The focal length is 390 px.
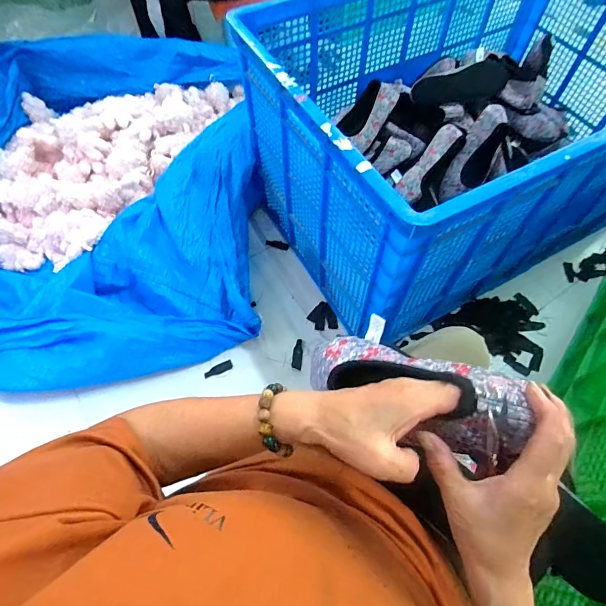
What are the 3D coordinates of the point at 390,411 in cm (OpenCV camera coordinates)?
(6.1, 7.6, 26.9)

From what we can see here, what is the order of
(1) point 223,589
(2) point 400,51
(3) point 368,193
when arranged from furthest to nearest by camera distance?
(2) point 400,51, (3) point 368,193, (1) point 223,589

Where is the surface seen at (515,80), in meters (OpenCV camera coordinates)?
(0.590, -0.617, 1.078)

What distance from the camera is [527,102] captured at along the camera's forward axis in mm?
1085

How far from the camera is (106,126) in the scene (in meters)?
1.18

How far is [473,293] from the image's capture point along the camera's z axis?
106.9cm

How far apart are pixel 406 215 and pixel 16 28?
179.4 cm

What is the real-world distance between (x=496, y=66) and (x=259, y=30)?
67.0 centimetres

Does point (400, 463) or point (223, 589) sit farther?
point (400, 463)

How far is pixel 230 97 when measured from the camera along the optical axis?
141.2 cm

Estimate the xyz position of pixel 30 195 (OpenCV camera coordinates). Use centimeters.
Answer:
(-79.4, -31.3, 113.1)

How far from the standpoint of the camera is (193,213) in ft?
3.50

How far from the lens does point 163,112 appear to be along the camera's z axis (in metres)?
1.21

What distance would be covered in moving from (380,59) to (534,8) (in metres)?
0.60

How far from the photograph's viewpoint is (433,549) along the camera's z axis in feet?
1.23

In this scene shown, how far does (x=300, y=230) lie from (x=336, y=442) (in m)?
0.83

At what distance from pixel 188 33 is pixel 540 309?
65.60 inches

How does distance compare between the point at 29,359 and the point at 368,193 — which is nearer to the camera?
the point at 368,193

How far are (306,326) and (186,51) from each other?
3.597 ft

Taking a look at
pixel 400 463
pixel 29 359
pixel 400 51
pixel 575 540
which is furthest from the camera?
pixel 400 51

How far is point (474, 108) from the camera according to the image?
1.11 meters

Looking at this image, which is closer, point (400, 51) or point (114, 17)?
point (400, 51)

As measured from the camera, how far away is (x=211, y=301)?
1.05 meters
